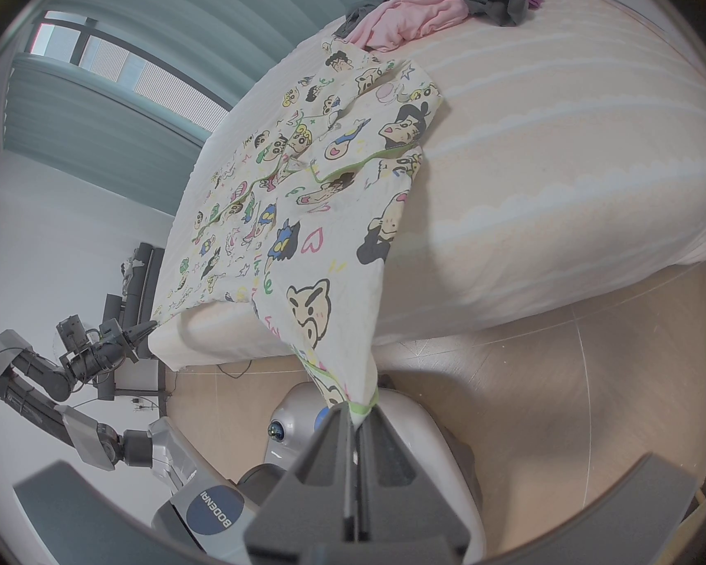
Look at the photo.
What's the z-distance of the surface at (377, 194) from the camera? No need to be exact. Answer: 14 cm.
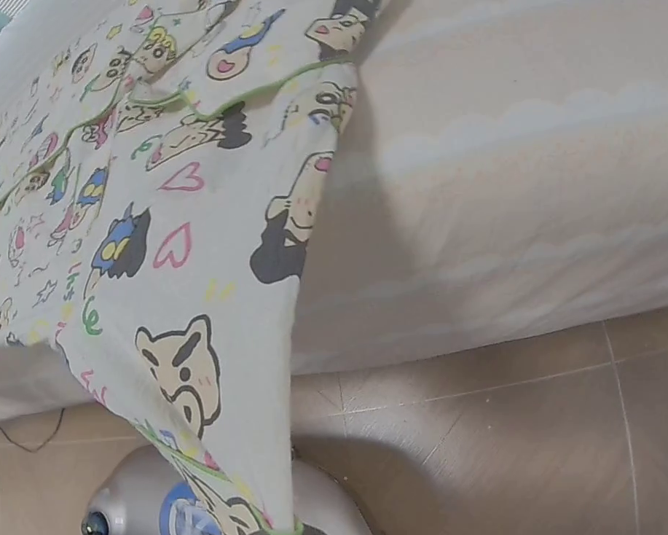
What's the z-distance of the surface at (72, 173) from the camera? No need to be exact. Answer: 25 cm.
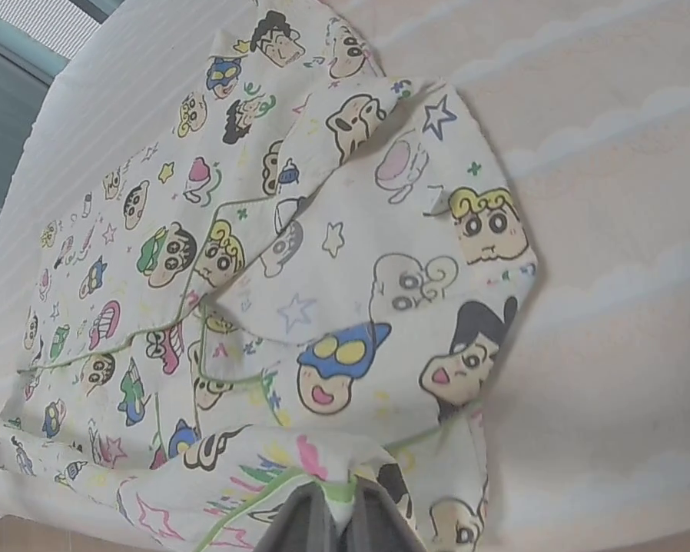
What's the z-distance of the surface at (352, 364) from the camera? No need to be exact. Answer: 18 cm.
